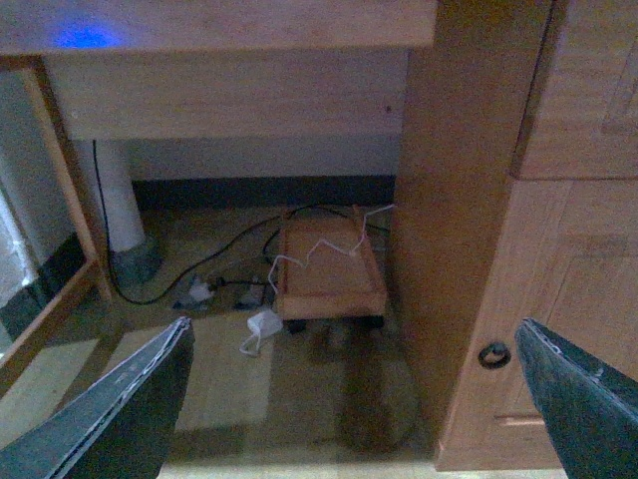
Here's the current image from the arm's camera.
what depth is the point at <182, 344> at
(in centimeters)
around 9.4 cm
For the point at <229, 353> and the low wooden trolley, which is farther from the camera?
the low wooden trolley
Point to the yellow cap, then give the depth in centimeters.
no yellow cap in this image
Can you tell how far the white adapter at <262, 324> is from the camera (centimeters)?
around 88.1 cm
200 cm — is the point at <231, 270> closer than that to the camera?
yes
